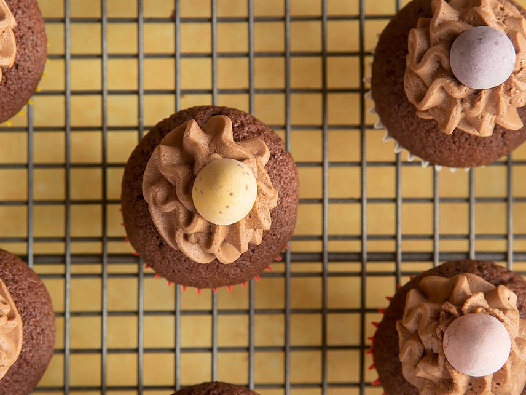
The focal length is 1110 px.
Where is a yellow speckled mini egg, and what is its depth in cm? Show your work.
Pixel: (224, 192)
Edge pixels: (209, 222), (240, 162)
Span in pixels = √((240 - 209)² + (222 - 162)²) = 68 px
True span ≈ 1.9 cm
Distance = focal length · true span / span in pixels = 1110 · 1.9 / 68 = 31.0 cm
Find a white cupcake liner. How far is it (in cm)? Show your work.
Pixel: (395, 141)
Edge pixels: (362, 80), (452, 171)
Span in pixels = √((452 - 362)² + (171 - 80)²) = 128 px
True span ≈ 4.2 cm
Distance = focal length · true span / span in pixels = 1110 · 4.2 / 128 = 36.4 cm
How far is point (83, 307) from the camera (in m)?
0.390
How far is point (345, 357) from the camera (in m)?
0.385
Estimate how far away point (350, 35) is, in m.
0.384
